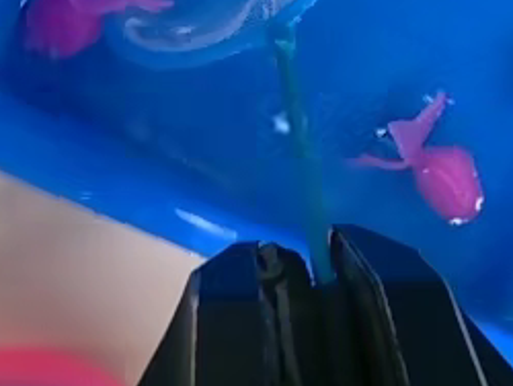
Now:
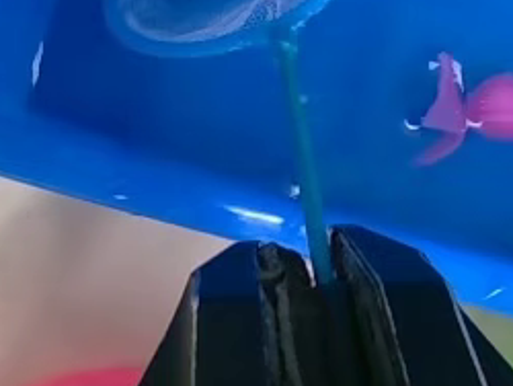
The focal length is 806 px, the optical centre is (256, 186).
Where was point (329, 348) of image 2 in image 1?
on the gripper
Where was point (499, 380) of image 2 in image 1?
on the gripper
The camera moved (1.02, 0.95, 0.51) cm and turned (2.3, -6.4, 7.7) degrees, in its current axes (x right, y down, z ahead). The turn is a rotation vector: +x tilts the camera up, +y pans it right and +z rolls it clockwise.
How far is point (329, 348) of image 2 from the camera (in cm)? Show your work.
Same point in image 1: it moves with the camera, so can't triangulate
Depth by eye ≈ 7.4 cm
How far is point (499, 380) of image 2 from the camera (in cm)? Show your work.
Same point in image 1: it moves with the camera, so can't triangulate
Depth by eye ≈ 6.6 cm
